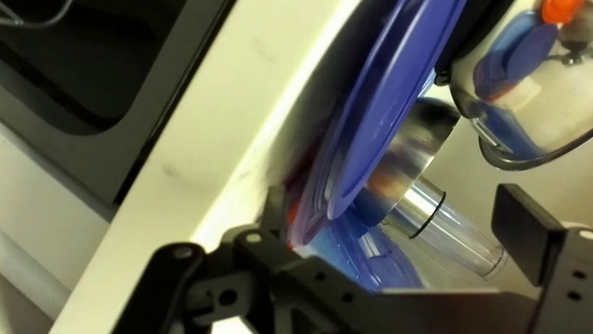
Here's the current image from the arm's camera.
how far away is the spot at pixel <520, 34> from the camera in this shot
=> 33.8 cm.
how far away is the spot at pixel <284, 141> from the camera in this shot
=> 20.2 cm.
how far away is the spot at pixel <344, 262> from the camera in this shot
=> 49.7 cm.
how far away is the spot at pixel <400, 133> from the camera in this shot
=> 49.6 cm.
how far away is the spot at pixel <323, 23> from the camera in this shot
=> 15.3 cm.
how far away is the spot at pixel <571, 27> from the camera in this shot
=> 31.5 cm.
